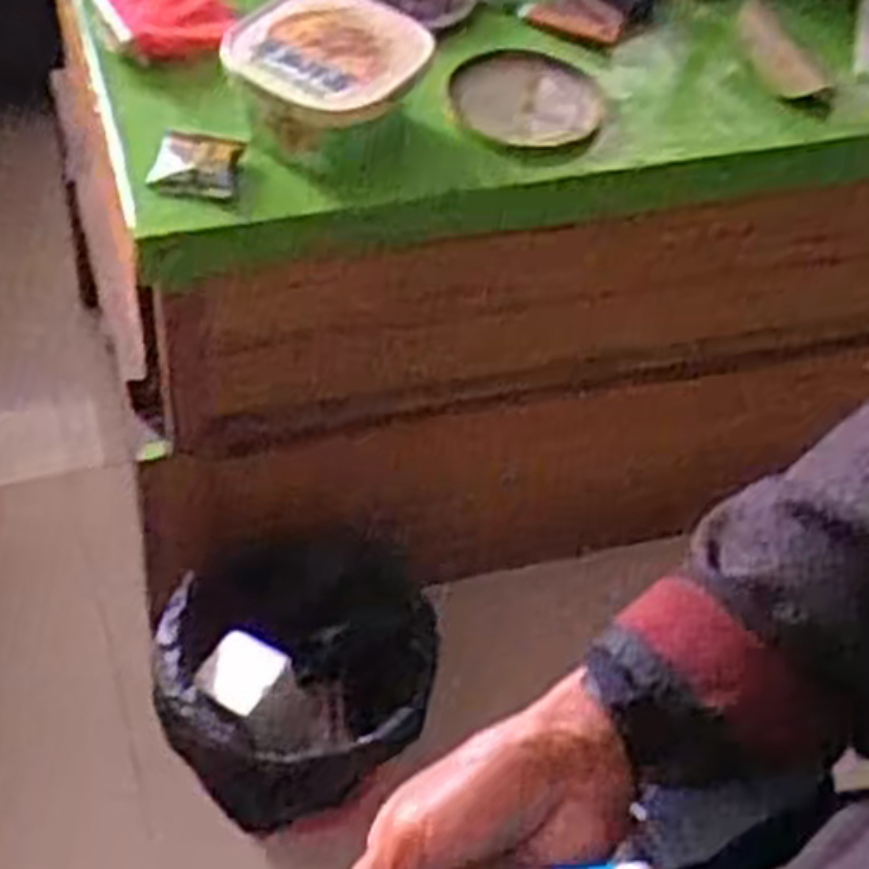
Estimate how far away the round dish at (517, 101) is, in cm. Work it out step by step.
Edge pixels: (449, 100), (605, 100)
True size ~ 14.1 cm
Size in pixels = 605 - 449 = 156 px
Focal length ~ 1380 px
Distance from the camera = focal length * true size / size in pixels = 1380 * 14.1 / 156 = 124.7 cm
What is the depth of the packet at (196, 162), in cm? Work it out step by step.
Edge pixels: (146, 173), (238, 187)
True size ~ 7.7 cm
Size in pixels = sqrt((238 - 146)**2 + (187 - 173)**2) = 93 px
Distance from the camera = focal length * true size / size in pixels = 1380 * 7.7 / 93 = 114.3 cm
